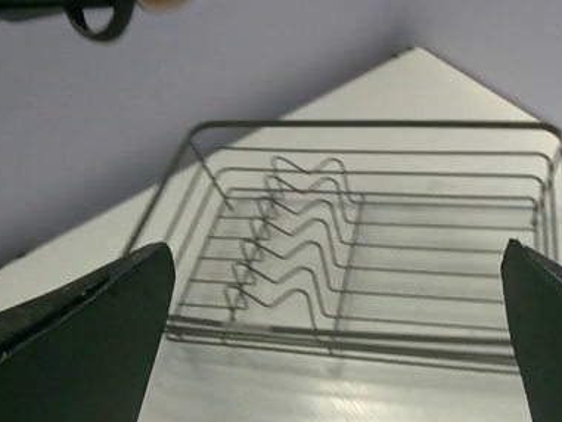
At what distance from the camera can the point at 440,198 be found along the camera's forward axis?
66.1cm

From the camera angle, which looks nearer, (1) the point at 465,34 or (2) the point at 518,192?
(2) the point at 518,192

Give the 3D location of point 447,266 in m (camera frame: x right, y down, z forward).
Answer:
(0.175, 0.059, 0.598)

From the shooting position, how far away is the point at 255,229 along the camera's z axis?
70.0 cm

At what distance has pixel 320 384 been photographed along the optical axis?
0.552 m

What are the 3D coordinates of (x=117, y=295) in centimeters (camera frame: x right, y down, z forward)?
(-3.3, 1.7, 12.3)

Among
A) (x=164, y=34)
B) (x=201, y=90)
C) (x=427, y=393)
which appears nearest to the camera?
(x=427, y=393)

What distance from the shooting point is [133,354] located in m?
0.132

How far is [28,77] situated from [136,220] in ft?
0.683

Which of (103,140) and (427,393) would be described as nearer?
(427,393)

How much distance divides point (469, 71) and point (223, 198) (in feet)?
1.287

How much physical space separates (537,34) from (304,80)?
0.350 m

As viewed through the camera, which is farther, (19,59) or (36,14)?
(19,59)

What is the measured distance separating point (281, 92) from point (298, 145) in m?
0.120

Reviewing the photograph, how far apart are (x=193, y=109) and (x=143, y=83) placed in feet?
0.269

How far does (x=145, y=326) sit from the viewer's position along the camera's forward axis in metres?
0.139

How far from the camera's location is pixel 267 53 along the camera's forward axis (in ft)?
2.676

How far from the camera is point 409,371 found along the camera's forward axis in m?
0.537

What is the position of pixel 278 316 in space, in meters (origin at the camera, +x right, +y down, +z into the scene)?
(-0.002, 0.109, 0.612)

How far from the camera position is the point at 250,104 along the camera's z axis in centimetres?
85.1

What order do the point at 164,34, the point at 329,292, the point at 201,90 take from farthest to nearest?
the point at 201,90 > the point at 164,34 > the point at 329,292

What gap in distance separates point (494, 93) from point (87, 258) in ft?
1.873

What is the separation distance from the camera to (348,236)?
0.657 metres
